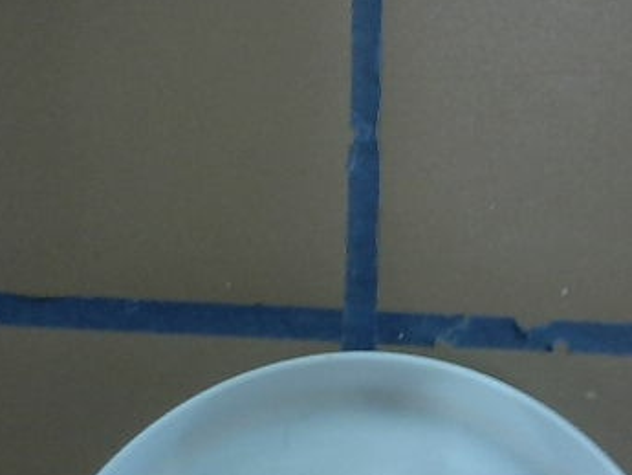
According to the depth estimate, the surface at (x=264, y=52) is 275 mm from the camera.
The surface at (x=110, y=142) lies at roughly 267 mm from the camera.
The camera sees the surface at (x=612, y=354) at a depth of 257 mm.
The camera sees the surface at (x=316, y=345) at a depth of 255 mm.
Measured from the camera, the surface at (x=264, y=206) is 264 mm away.
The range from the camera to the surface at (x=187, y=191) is 264 mm.
